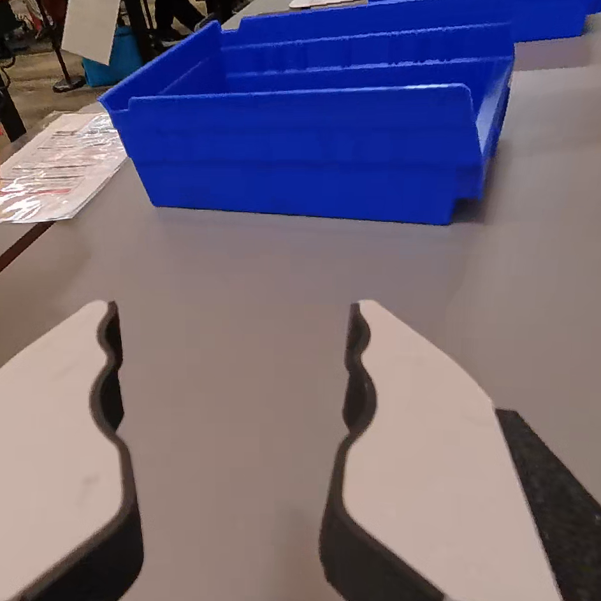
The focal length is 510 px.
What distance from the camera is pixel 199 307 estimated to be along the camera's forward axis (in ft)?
1.164

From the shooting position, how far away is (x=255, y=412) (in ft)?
0.915

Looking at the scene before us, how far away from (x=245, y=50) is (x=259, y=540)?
50.4 centimetres

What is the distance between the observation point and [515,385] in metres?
0.277

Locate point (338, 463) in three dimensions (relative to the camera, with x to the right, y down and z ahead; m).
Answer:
(0.005, 0.026, 0.079)

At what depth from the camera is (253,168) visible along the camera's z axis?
1.354ft

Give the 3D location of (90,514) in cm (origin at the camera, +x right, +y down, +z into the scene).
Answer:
(-2.9, 3.0, 6.5)

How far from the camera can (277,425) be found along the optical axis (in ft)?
0.883

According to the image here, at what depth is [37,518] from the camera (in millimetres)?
64

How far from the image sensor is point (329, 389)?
0.286 meters

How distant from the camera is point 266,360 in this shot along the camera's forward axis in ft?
1.012

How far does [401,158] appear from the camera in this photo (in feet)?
1.212

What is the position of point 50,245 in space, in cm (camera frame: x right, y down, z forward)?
(-23.3, -5.0, 45.1)
